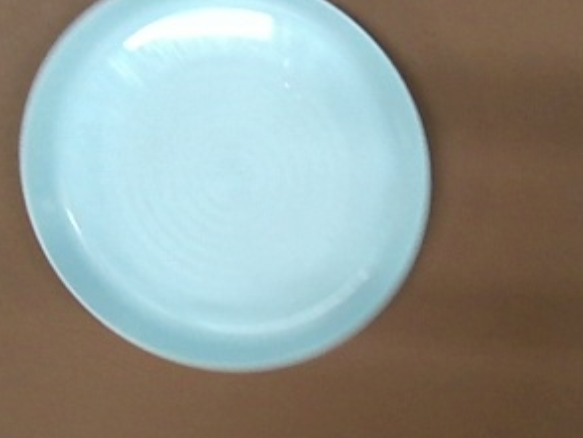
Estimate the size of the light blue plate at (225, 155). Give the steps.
True size ≈ 18.6 cm
Opposite edges: (77, 21), (371, 316)
Apparent size = sqrt((371 - 77)^2 + (316 - 21)^2) = 416 px
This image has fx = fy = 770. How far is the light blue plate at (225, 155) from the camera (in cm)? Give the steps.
Depth = focal length * true size / apparent size = 770 * 18.6 / 416 = 34.4 cm
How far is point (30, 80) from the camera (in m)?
0.350
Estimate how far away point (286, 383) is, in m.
0.408
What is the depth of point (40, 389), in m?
0.400
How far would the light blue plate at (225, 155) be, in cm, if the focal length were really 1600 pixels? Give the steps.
Depth = focal length * true size / apparent size = 1600 * 18.6 / 416 = 71.5 cm
